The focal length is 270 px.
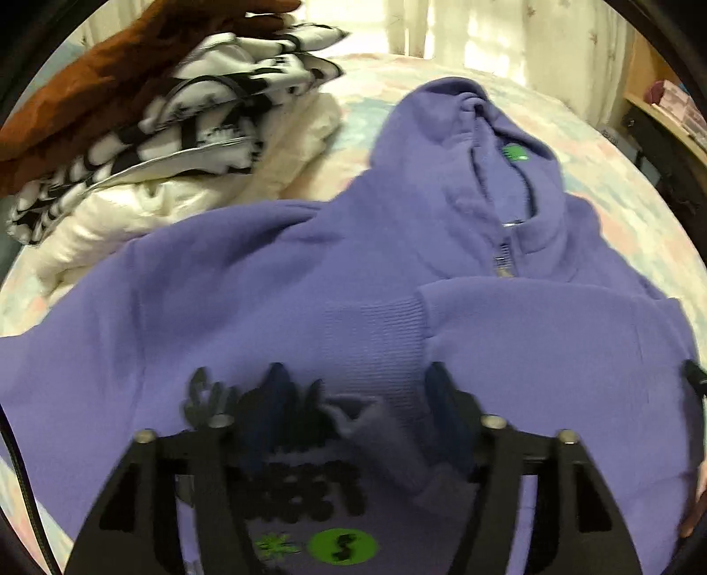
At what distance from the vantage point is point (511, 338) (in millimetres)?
131

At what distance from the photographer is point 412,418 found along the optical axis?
111 mm

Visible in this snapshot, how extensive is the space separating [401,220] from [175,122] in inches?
5.69

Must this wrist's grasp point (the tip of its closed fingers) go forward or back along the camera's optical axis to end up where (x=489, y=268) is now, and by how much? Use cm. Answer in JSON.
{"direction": "forward", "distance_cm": 2.4}

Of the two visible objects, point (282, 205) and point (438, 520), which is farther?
point (282, 205)

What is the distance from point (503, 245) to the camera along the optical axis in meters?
0.162

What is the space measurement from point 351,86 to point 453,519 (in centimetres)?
58.1

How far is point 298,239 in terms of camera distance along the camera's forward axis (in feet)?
0.500

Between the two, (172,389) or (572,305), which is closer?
(172,389)

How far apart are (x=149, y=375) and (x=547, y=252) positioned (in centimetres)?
26.5

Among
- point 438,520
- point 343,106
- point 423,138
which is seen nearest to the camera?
point 438,520

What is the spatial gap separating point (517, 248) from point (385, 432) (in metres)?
0.149

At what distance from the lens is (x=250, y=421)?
0.075 metres

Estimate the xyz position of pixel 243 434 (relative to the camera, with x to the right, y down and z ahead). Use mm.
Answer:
(-33, 40, 70)

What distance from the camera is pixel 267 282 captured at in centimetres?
14.3

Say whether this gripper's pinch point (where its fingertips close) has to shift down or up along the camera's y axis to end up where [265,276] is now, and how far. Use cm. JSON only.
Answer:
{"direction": "up", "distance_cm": 4.8}

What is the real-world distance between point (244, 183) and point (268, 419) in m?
0.129

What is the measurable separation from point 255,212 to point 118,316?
3.89 inches

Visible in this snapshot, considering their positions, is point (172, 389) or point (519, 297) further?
point (519, 297)

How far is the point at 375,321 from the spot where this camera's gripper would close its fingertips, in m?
0.027

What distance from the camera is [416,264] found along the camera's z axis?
6.07 inches

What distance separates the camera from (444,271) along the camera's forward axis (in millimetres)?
153

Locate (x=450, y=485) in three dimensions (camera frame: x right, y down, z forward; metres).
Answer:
(0.042, 0.079, 0.091)

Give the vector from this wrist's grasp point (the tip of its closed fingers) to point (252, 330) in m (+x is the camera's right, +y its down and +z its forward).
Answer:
(-0.051, -0.020, 0.002)

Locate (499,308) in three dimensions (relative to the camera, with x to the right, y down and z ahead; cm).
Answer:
(8.3, 0.5, 13.7)

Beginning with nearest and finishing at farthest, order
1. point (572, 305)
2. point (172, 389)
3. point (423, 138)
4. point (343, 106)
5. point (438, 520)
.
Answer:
1. point (438, 520)
2. point (172, 389)
3. point (572, 305)
4. point (423, 138)
5. point (343, 106)

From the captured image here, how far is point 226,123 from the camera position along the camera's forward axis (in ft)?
0.339
